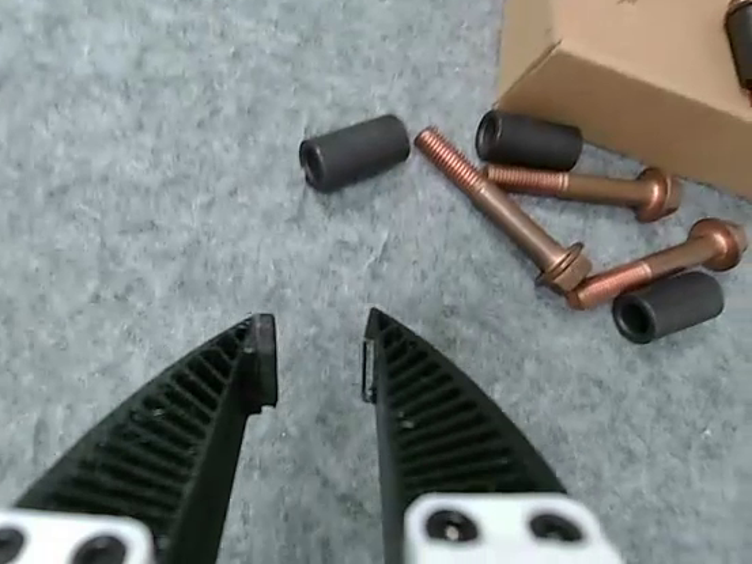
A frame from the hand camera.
**is the loose sleeve thinner than 2 inches across
Reply YES or NO.**
YES

**Distance of the grey mat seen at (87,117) relative to the loose sleeve seen at (354,152)? Roughly is fine. Answer in a sentence.**
My estimate is 4 inches.

